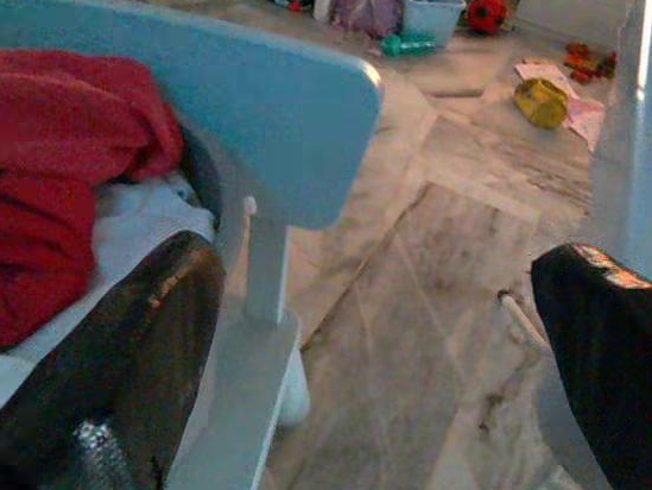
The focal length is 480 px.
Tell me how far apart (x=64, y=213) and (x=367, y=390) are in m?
0.694

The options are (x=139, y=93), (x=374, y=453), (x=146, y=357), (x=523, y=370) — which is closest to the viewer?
(x=146, y=357)

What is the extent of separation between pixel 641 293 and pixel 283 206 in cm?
43.9

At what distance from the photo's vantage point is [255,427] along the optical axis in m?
0.541

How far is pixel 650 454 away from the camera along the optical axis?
0.217 feet

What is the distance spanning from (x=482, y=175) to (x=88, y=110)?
1150mm

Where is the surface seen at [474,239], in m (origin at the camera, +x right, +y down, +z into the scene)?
(0.362, -0.014, 1.148)

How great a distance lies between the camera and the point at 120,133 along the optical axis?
334 mm

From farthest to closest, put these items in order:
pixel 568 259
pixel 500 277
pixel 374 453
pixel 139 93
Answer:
pixel 500 277
pixel 374 453
pixel 139 93
pixel 568 259

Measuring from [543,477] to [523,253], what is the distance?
57.8 centimetres

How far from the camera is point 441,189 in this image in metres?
1.251

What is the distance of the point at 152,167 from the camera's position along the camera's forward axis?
35.7 cm

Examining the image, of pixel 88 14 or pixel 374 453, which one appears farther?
pixel 374 453

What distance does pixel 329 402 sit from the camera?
873mm

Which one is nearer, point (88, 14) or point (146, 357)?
point (146, 357)

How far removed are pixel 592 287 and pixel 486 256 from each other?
1.094 meters

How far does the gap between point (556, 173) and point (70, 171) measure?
4.391ft

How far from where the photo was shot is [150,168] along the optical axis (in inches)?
14.05

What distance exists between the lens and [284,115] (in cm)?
43.2

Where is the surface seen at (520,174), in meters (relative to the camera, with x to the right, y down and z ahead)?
(0.554, -0.201, 1.328)

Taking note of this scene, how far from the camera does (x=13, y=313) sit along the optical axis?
0.277 meters

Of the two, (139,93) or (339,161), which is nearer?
(139,93)

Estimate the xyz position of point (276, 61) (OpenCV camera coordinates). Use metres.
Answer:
(-0.043, -0.159, 0.408)
